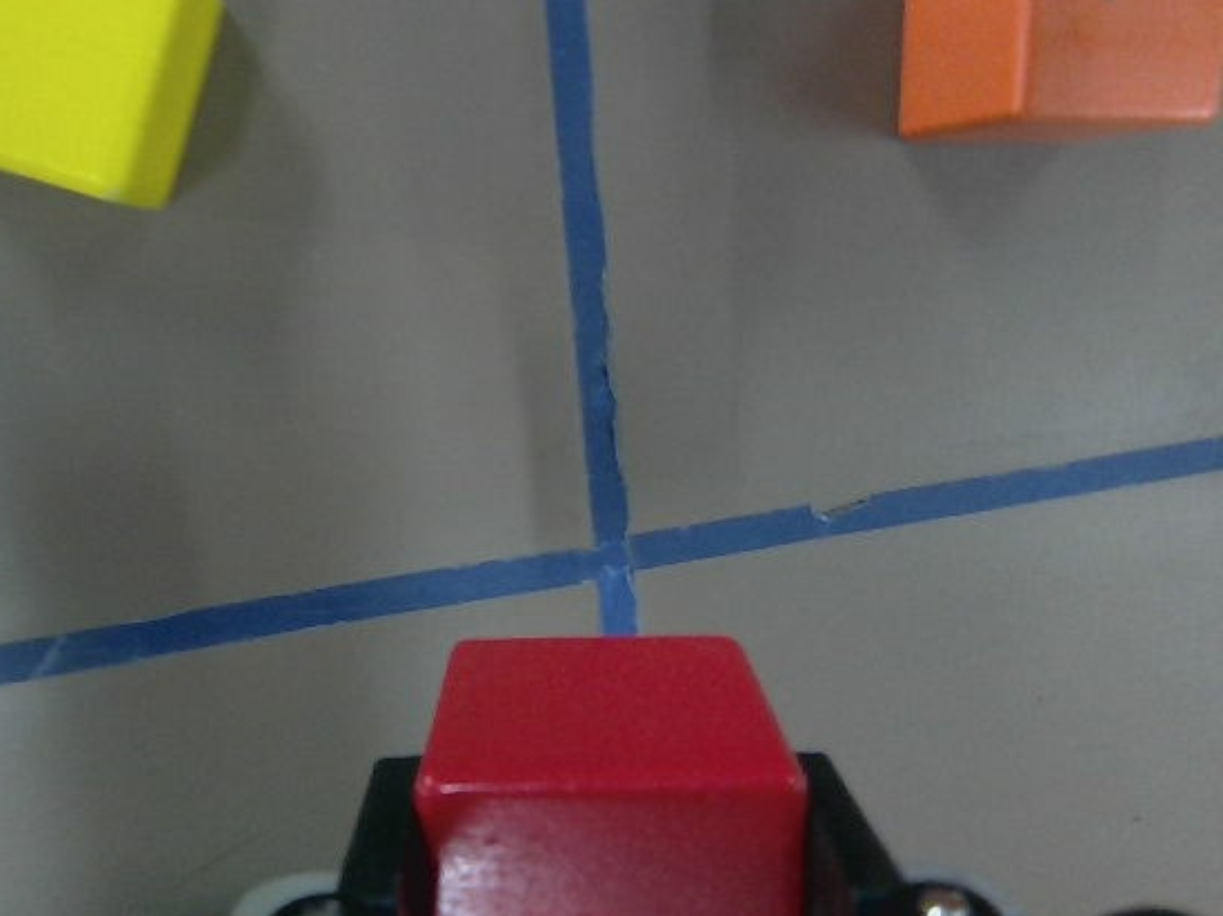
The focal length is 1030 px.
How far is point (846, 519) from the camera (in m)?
0.256
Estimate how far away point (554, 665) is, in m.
0.163
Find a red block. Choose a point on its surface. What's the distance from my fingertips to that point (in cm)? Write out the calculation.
Where the fingertips would meet: pixel (597, 810), depth ≈ 16.0 cm
Red block: pixel (612, 792), depth ≈ 13.0 cm
Ahead = object depth − fingertip depth = 13.0 − 16.0 = -3.0 cm
Right of the fingertips ≈ 0.0 cm
Down from the fingertips ≈ -1.4 cm
Distance = √(ahead² + right² + down²) = √((-3.0)² + 0.0² + (-1.4)²) = 3.3 cm
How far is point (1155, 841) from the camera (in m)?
0.290
